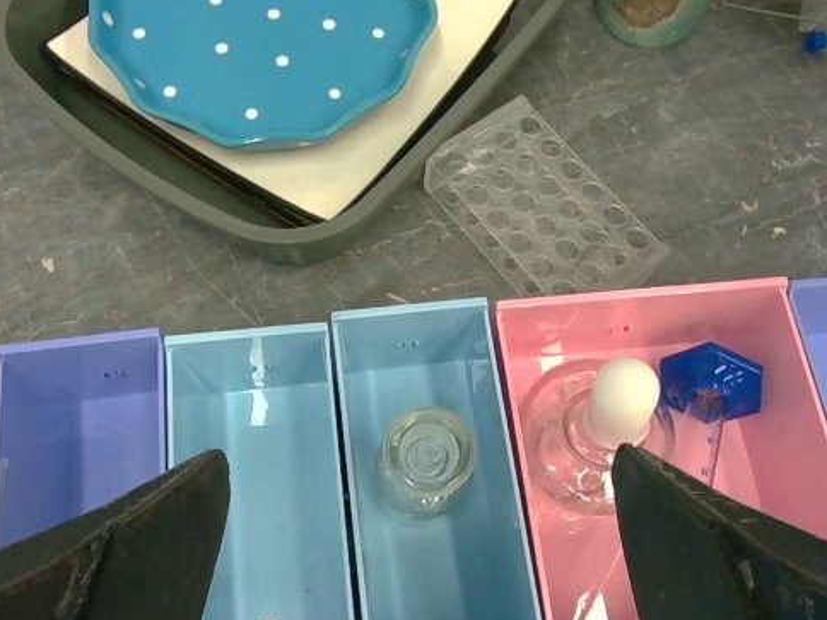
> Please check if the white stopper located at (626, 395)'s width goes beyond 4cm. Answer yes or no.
no
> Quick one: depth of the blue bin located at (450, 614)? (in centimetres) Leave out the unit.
34.3
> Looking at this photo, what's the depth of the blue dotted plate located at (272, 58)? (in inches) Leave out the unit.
15.1
